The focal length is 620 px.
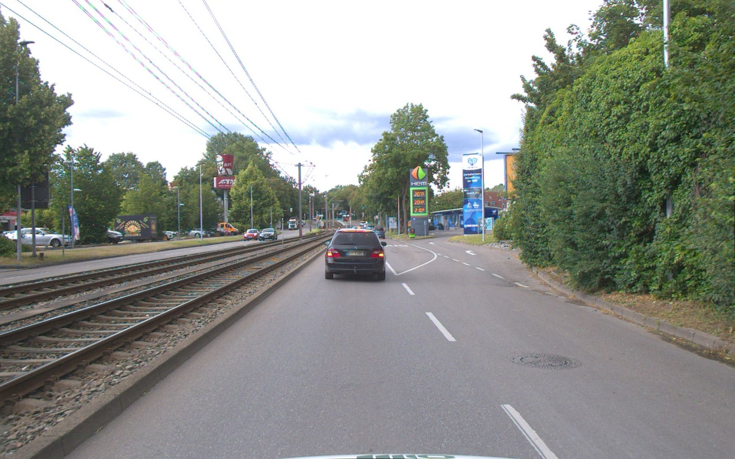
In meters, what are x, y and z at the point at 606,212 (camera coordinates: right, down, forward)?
(4.63, -0.25, 12.27)

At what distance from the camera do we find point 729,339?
7823mm

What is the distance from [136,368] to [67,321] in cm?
392

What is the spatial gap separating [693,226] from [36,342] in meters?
9.39

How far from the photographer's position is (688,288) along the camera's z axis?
10.5m

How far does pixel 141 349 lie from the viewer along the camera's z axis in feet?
23.9

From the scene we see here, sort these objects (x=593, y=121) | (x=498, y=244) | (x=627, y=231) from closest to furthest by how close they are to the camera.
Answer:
1. (x=627, y=231)
2. (x=593, y=121)
3. (x=498, y=244)

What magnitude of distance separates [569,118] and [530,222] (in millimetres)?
7180

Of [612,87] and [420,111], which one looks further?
[420,111]

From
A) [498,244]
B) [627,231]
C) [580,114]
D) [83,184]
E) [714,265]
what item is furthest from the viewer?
[83,184]

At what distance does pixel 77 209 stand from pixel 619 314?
49632 mm

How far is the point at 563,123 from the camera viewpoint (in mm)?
15617

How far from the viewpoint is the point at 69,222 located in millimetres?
47072

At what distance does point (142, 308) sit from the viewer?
454 inches

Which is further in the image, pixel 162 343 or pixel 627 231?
pixel 627 231

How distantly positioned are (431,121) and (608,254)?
6396 cm

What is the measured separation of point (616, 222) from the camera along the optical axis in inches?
477

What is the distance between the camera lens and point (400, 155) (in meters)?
75.8

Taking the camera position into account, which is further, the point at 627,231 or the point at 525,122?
the point at 525,122

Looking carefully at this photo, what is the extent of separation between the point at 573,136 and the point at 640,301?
13.6ft

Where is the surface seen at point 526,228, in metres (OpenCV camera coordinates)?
(5.40, 0.11, 21.88)

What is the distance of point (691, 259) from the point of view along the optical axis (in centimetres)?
1009

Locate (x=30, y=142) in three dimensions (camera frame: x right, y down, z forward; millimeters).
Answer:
(-16463, -3828, 29691)
